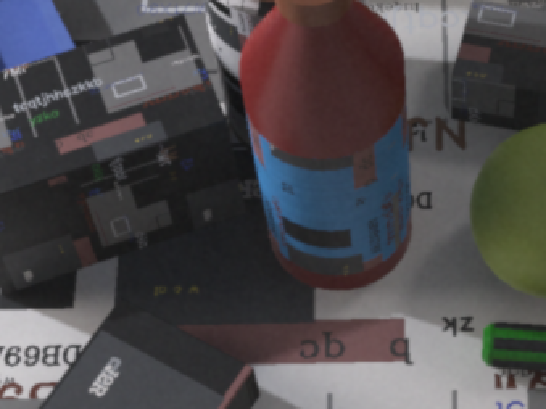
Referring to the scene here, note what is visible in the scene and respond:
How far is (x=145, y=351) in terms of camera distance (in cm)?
75.8

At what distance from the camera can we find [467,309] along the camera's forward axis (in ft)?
2.581

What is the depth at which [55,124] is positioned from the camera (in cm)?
76.2

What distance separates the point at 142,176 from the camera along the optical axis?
0.770m

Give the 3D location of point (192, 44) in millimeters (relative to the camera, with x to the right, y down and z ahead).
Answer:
(-36, -72, 778)

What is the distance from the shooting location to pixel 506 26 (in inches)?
32.33

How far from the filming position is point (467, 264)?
0.799 m

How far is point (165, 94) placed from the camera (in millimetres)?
766

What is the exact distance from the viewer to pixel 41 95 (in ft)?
2.530
